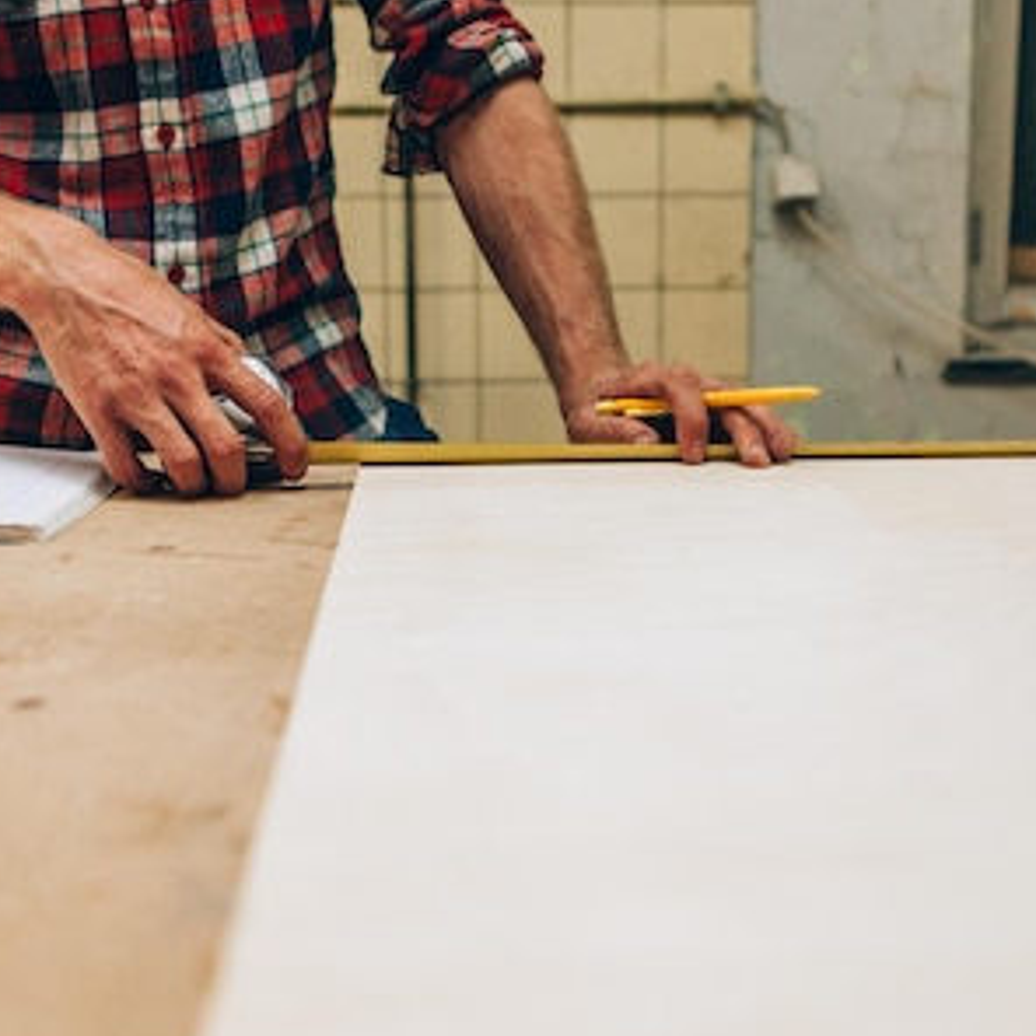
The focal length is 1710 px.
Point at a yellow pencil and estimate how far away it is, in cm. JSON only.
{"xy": [712, 400], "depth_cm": 117.9}
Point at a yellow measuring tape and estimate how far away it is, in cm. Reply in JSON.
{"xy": [908, 449], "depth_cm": 118.6}
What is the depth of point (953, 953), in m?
0.52
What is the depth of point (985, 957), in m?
0.51
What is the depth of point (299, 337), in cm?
141.3
